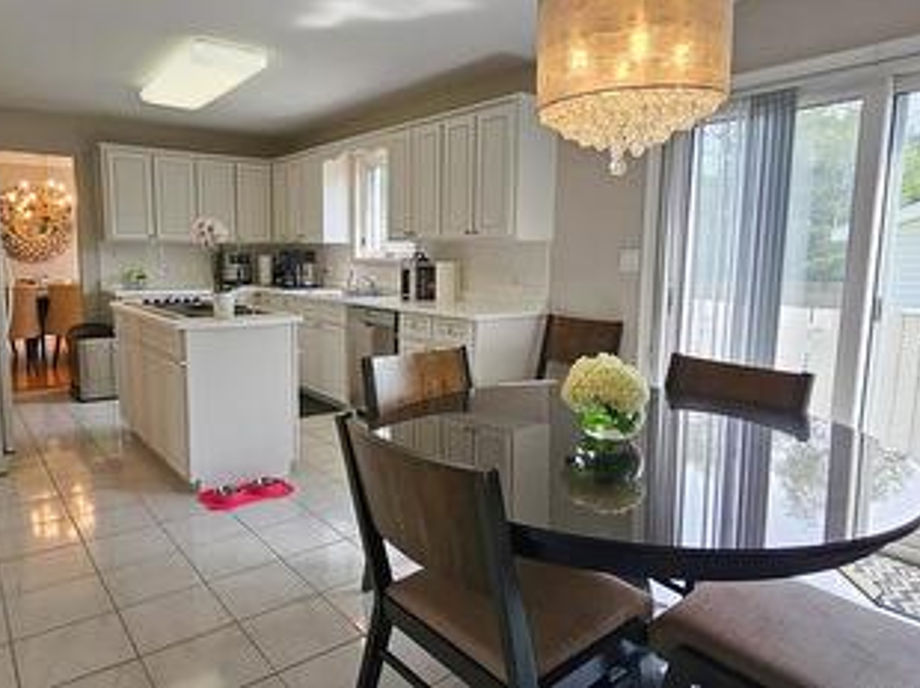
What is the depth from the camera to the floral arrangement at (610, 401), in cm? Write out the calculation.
Opposite edges: (559, 394), (649, 394)
Actual span across the view ≈ 21.4 cm
Span in the image = 649 − 559 = 90 px
Focal length ≈ 670 px
Distance from the camera = focal length × actual span / span in the image = 670 × 21.4 / 90 = 159.3 cm
